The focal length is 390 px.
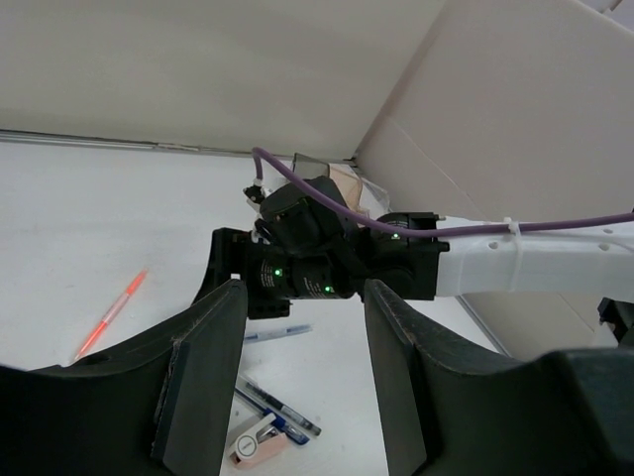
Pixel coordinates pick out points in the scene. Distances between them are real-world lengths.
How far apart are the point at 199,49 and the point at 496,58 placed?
593mm

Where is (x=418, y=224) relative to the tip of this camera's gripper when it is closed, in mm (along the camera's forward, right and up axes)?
(215, 99, 34)

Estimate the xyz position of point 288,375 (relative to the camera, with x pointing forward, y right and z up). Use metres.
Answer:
(0.525, -0.042, -0.178)

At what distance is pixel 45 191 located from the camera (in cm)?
53.9

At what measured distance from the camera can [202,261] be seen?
58.9 cm

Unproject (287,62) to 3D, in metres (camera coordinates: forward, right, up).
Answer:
(0.763, -0.063, 0.357)

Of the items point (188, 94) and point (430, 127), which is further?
point (430, 127)

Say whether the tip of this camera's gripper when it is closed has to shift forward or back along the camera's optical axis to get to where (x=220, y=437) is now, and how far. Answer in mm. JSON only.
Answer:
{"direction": "back", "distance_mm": 39}

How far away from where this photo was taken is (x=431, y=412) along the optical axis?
6.3cm

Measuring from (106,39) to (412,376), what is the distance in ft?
2.230

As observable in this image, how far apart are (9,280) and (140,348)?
18.69 inches

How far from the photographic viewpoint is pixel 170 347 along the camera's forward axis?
0.081 metres

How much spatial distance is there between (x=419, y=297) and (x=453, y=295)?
0.098ft

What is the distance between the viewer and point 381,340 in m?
0.110

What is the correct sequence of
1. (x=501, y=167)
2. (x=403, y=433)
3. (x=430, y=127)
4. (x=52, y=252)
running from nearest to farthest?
(x=403, y=433) → (x=52, y=252) → (x=501, y=167) → (x=430, y=127)

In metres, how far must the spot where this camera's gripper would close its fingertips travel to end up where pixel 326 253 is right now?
0.204

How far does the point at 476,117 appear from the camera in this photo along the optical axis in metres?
0.847

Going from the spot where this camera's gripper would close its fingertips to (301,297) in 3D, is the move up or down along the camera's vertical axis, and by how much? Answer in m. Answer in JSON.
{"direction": "down", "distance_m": 0.039}

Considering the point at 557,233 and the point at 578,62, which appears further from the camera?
the point at 578,62

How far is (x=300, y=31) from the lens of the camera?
2.377 ft

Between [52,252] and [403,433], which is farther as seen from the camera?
[52,252]

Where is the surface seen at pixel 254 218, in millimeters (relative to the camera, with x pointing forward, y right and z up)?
(718, -121, 46)

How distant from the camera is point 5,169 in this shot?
53.3 cm

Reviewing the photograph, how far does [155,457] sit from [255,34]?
2.434 feet

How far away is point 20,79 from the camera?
21.64 inches

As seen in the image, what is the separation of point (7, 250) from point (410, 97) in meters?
0.871

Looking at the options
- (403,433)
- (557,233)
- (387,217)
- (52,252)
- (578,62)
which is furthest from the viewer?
(578,62)
